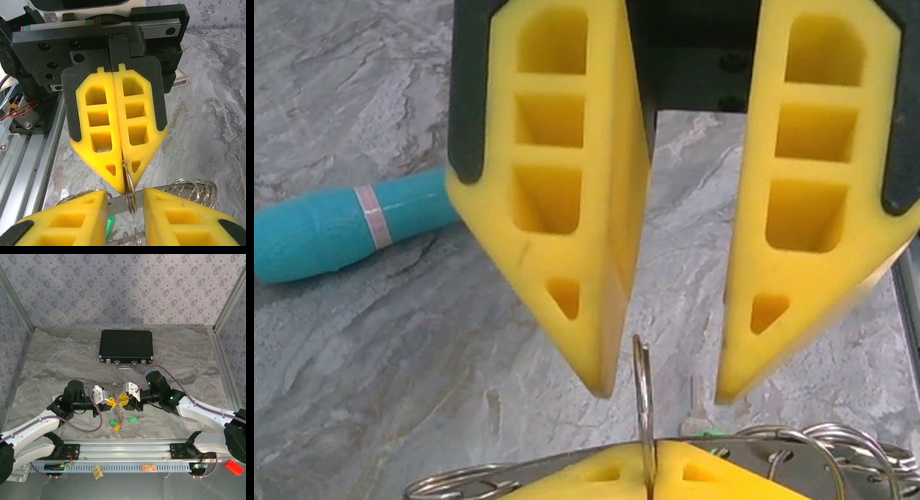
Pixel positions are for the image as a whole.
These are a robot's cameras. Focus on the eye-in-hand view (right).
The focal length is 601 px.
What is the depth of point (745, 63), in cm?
13.1
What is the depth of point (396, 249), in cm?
35.5
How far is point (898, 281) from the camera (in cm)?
34.0
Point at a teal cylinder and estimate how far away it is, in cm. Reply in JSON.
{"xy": [341, 225], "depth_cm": 31.9}
